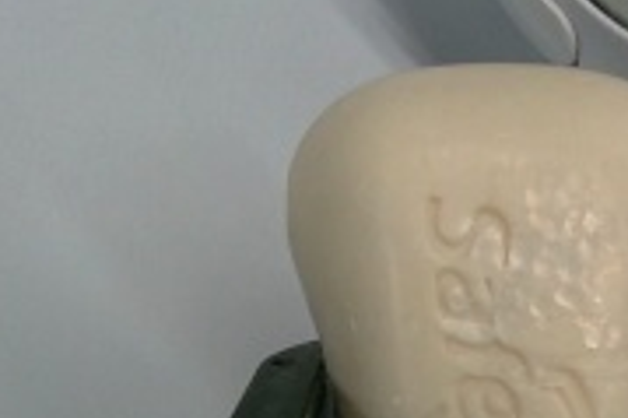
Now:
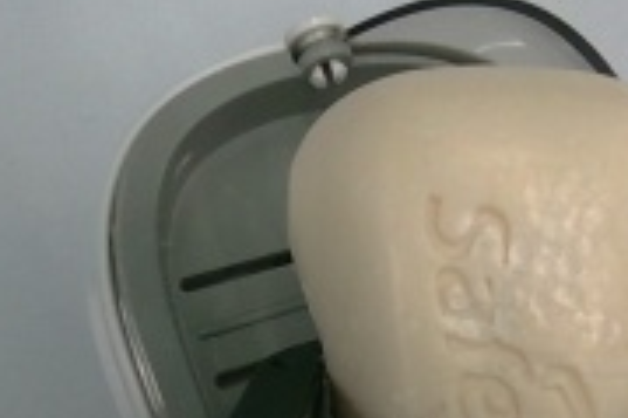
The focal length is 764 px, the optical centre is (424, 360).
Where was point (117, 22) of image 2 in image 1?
out of view
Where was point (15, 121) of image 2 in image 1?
out of view
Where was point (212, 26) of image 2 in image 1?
out of view
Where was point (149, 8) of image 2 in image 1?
out of view
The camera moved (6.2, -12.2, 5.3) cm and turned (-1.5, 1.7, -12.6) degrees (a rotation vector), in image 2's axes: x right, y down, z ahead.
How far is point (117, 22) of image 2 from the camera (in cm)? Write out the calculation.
In image 1: out of view, so can't triangulate
Estimated depth ≈ 16.2 cm
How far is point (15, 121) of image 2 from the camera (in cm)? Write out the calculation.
In image 1: out of view, so can't triangulate
Estimated depth ≈ 15.8 cm
